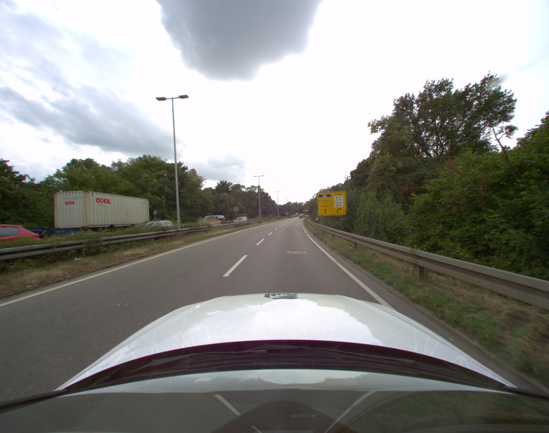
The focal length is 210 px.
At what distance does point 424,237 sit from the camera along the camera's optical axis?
939cm

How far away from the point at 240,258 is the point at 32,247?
5948mm

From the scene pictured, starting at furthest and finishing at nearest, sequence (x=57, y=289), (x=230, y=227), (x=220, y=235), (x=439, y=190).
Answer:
(x=230, y=227)
(x=220, y=235)
(x=439, y=190)
(x=57, y=289)

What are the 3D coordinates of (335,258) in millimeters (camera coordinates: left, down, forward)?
(-2112, 1601, 7643)

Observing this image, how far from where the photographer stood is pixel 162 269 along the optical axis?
599 centimetres

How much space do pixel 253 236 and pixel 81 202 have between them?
40.1 ft

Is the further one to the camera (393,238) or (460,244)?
(393,238)

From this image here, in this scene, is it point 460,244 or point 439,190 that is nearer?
point 460,244

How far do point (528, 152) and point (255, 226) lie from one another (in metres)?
27.1

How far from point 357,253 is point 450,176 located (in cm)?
534

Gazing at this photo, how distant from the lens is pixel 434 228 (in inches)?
378

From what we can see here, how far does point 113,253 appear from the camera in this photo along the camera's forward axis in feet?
28.3

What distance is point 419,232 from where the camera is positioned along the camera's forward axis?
975cm

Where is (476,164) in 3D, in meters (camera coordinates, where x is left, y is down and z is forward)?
(-7.64, -1.93, 7.94)

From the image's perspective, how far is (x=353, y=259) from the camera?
6604 mm

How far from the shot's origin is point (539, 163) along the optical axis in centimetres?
559

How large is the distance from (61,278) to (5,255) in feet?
6.51

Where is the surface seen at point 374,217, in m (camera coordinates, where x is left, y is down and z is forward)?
(-6.68, 0.13, 14.28)

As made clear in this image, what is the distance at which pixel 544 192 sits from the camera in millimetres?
5100

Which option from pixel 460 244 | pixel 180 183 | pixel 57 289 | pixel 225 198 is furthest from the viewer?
pixel 225 198

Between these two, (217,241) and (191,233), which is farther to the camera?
(191,233)

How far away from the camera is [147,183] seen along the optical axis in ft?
121

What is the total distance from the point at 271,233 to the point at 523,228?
50.4 feet
